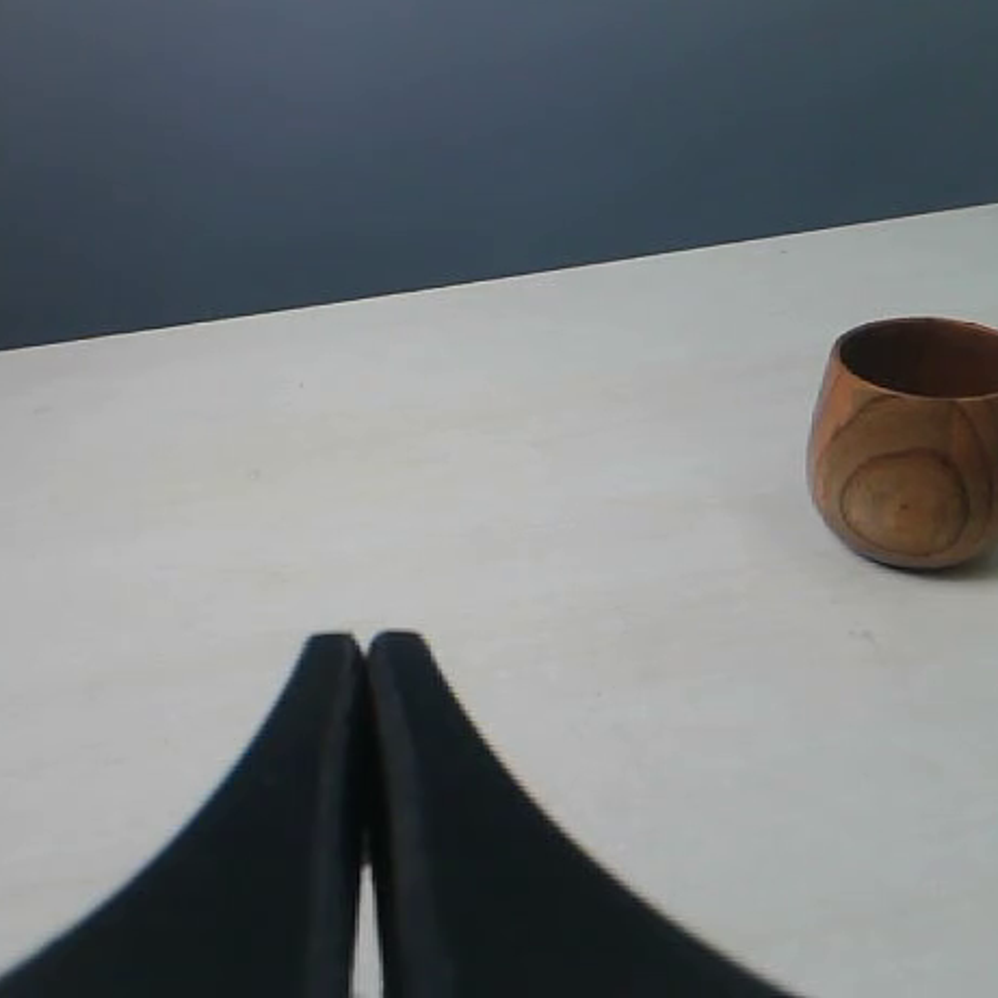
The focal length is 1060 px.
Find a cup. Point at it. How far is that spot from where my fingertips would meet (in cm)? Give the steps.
Where the fingertips would meet: pixel (366, 714), depth ≈ 12.0 cm
Cup: pixel (925, 418), depth ≈ 36.1 cm
Ahead = object depth − fingertip depth = 36.1 − 12.0 = 24.1 cm
Right of the fingertips ≈ 19.1 cm
Down from the fingertips ≈ -3.6 cm
Distance = √(ahead² + right² + down²) = √(24.1² + 19.1² + (-3.6)²) = 31.0 cm
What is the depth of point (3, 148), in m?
0.875
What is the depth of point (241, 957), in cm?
6.1
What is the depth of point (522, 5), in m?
0.827
